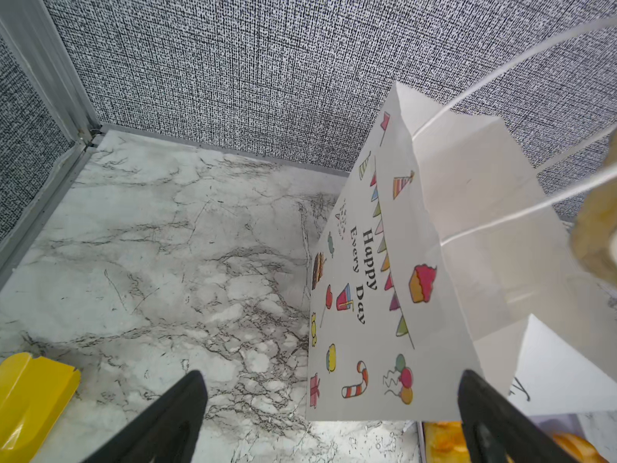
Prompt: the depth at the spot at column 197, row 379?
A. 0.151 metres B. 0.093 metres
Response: B

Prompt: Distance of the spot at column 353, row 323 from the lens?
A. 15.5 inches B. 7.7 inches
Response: B

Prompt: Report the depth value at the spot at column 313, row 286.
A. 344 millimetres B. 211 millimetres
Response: A

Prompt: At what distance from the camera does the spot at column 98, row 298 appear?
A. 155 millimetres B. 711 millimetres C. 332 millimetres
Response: C

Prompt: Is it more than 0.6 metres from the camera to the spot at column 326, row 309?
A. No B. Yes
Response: A

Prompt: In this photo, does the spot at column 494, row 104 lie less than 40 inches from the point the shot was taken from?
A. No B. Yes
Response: B

